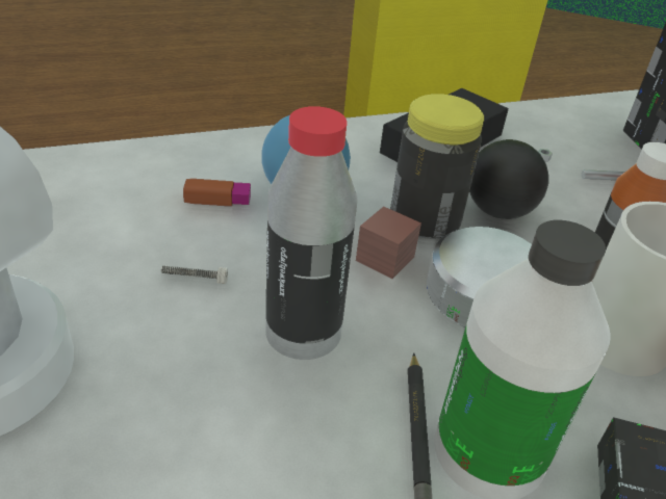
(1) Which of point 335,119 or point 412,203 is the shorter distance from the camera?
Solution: Point 335,119.
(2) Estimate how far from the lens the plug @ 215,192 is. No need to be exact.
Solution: 53 cm.
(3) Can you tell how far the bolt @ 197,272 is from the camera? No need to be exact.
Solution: 46 cm.
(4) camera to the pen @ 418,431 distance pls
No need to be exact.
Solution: 37 cm.
